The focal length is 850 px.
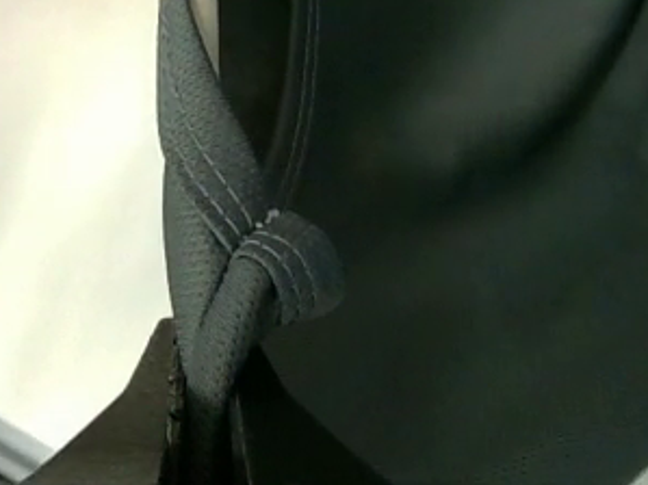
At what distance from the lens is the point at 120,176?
0.51m

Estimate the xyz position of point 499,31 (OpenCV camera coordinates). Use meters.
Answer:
(0.069, -0.084, 0.347)

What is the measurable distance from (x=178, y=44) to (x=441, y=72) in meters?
0.21

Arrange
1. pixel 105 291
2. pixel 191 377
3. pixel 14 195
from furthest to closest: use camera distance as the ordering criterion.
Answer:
pixel 14 195
pixel 105 291
pixel 191 377

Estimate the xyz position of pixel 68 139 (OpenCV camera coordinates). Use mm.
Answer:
(-163, -66, 525)

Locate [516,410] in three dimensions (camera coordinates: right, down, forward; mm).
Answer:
(64, 57, 298)

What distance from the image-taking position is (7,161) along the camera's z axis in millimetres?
540

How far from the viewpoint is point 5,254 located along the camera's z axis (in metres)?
0.53

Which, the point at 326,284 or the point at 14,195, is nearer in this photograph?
the point at 326,284

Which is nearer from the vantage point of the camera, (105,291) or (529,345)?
(529,345)

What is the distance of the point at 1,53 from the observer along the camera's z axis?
0.56 metres

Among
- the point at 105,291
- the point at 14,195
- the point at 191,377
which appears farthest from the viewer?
the point at 14,195

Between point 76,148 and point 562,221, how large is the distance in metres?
0.32

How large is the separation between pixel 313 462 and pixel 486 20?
29.3cm

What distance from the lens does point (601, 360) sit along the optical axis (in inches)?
12.27

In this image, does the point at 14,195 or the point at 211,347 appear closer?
the point at 211,347

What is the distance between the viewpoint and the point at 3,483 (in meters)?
0.50

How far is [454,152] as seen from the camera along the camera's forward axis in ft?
1.06

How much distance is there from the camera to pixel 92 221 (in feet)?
1.66

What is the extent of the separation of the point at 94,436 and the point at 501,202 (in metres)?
0.25

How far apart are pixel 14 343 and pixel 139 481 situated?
1.541ft

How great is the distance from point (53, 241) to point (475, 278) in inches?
11.90

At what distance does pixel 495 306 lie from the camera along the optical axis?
30.9 centimetres
